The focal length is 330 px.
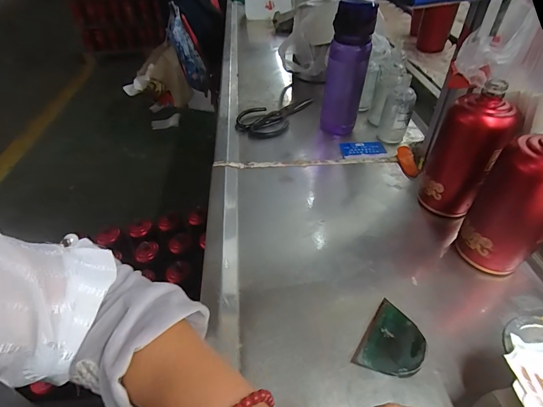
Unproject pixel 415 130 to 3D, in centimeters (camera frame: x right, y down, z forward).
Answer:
(30.1, -15.2, 68.2)

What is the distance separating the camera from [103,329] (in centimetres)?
25.9

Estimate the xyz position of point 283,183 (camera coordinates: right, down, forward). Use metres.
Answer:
(0.020, -0.033, 0.548)

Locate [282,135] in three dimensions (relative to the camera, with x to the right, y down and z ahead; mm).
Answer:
(23, -137, 654)

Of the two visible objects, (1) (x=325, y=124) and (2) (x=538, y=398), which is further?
(1) (x=325, y=124)

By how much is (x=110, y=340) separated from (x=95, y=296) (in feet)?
0.130

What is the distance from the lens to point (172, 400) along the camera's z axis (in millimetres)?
226

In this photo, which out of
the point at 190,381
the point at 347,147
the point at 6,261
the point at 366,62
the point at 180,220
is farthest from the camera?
the point at 180,220

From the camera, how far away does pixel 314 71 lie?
0.769m

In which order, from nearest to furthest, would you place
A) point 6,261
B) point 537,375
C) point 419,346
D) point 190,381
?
point 6,261 → point 190,381 → point 537,375 → point 419,346

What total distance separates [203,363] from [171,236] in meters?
0.776

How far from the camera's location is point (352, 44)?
1.843ft

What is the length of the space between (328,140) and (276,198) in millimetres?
194

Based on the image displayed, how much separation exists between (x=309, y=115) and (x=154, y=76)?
0.858m

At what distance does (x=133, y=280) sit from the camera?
0.982 feet

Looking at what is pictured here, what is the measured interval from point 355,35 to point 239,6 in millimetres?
1114

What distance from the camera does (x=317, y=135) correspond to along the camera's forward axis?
0.656 m

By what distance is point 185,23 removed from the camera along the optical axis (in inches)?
48.42

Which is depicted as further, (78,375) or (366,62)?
(366,62)

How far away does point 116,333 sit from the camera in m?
0.253

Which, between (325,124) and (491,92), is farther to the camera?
(325,124)

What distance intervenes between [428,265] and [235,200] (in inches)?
12.58

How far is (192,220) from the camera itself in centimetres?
105.8
